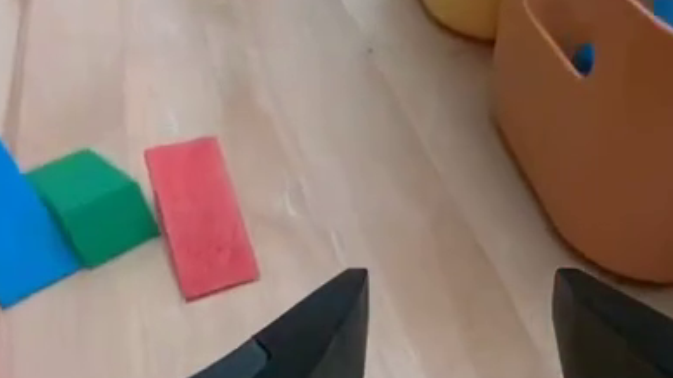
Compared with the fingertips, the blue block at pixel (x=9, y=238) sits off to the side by 6.3 inches left.
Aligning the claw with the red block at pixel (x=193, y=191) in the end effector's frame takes 3.8 inches left and 0.9 inches down.
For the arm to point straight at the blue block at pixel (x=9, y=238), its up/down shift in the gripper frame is 1.3 inches down.
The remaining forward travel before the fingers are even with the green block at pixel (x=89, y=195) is 4.0 inches.
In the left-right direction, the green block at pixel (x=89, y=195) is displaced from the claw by 5.2 inches left.
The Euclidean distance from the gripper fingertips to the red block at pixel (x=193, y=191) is 6.1 inches.
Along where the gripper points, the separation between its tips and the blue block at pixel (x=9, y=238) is 3.6 inches.
